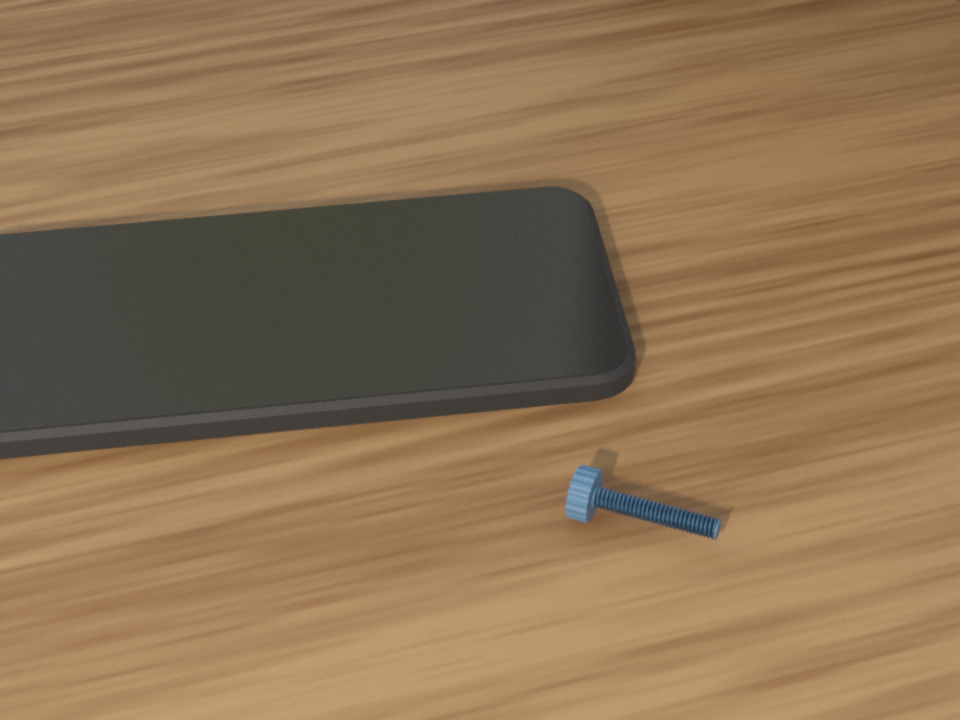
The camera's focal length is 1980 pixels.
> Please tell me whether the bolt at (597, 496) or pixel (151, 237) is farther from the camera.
pixel (151, 237)
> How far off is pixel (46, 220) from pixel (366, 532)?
14.4cm
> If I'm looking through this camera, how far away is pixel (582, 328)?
46.9cm
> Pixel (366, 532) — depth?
43.1cm
